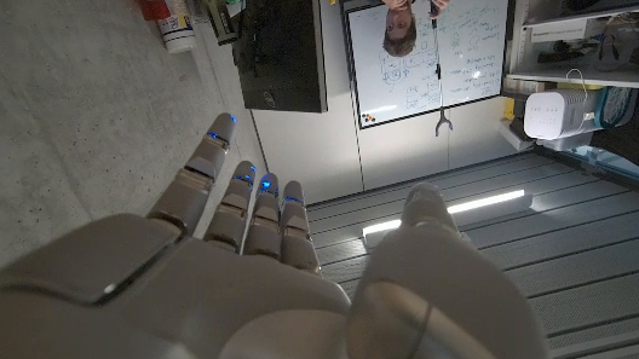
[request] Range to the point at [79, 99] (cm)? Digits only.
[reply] 53.8
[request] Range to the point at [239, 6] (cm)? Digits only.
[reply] 119.1
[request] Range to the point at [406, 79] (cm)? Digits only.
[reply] 203.1
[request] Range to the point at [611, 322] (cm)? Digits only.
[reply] 117.8
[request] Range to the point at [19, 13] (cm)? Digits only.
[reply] 45.7
